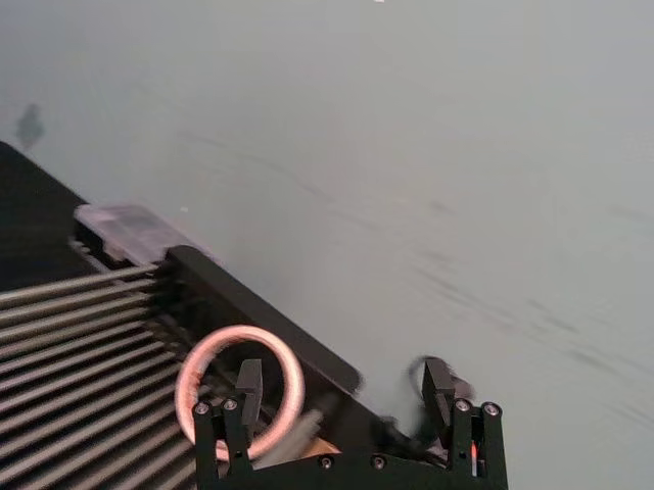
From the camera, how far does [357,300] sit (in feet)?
1.339

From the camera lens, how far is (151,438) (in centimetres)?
28.6

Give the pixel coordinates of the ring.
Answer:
[204,352]

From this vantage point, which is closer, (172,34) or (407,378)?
(407,378)

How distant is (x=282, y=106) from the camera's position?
421mm

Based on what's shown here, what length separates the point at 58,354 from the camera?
0.316 m

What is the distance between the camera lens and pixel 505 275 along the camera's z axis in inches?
13.33

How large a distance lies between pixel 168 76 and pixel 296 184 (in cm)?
22.9

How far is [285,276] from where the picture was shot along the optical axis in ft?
1.466

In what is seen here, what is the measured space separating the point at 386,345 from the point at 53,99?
24.19 inches

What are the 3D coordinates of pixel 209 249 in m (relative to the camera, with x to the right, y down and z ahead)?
(-0.148, -0.002, 0.496)

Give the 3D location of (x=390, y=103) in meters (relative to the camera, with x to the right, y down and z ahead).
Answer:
(0.056, -0.135, 0.367)

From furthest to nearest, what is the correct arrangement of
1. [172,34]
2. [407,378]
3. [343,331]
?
[172,34], [343,331], [407,378]

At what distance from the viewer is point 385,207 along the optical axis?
0.381m

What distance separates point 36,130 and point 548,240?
2.449ft

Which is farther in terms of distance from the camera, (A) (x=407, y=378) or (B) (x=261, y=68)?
(B) (x=261, y=68)

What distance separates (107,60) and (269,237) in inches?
13.68

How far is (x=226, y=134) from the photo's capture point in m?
0.461
